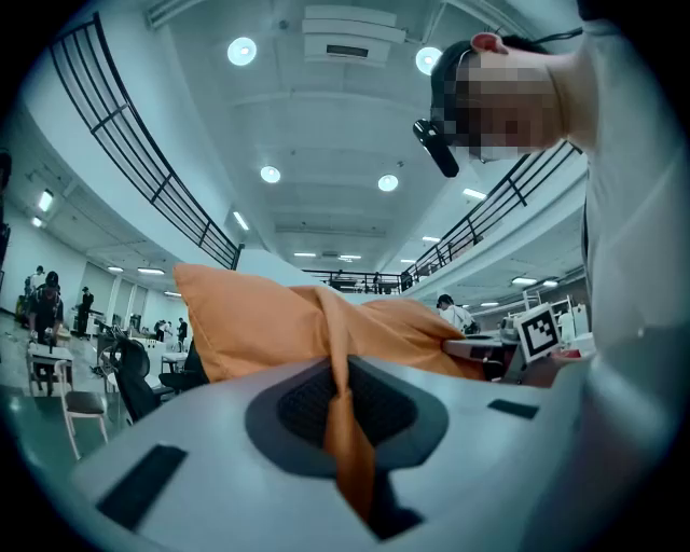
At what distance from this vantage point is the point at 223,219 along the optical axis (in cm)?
394.5

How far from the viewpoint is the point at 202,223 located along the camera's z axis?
300.3 centimetres

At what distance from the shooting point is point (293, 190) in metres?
5.423

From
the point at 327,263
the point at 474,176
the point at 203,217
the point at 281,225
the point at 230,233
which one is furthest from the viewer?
the point at 327,263

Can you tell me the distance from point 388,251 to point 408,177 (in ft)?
12.967

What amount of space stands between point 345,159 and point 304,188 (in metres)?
1.845

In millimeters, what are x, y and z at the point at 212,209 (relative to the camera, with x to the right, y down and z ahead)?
(-3431, -1746, 3431)

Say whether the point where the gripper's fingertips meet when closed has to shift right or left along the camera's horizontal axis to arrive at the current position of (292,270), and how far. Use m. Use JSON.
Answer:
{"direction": "left", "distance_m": 1.475}

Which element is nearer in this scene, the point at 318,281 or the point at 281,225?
the point at 318,281

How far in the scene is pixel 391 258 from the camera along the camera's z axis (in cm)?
795.7

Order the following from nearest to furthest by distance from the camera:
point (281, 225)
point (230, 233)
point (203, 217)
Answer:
point (203, 217)
point (230, 233)
point (281, 225)

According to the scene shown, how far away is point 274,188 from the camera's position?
5253 millimetres

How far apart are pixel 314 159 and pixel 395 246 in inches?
197.48

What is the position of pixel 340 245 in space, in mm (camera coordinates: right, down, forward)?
(-179, -1690, 8855)

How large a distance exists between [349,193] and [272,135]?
126.55 inches

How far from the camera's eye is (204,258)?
3018mm

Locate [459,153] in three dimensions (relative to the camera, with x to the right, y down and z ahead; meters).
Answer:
(2.786, -2.932, 2.843)

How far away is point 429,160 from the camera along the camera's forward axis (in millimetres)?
3958

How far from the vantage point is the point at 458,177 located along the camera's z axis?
404.8 centimetres

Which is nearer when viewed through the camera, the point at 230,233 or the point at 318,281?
the point at 318,281

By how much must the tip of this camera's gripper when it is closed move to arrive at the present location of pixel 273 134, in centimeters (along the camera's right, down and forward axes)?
(-191.3, -391.7, 327.6)

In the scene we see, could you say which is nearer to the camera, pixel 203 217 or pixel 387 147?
pixel 203 217

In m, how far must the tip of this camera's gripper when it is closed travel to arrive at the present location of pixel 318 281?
4.498

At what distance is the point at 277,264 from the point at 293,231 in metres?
3.663

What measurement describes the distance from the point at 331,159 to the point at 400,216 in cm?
352.8

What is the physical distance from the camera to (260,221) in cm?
587.7
